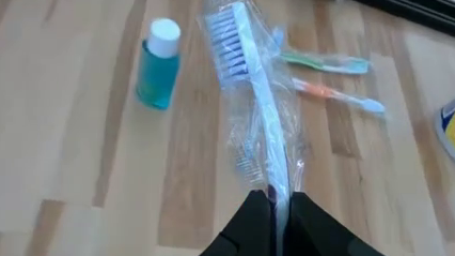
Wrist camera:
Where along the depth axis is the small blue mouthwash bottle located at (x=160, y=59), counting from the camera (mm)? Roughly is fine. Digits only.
275
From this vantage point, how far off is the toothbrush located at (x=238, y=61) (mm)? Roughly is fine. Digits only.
114
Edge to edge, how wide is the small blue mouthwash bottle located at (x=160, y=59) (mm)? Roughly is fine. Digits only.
32
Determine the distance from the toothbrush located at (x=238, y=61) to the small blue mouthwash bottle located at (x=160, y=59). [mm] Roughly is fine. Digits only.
179
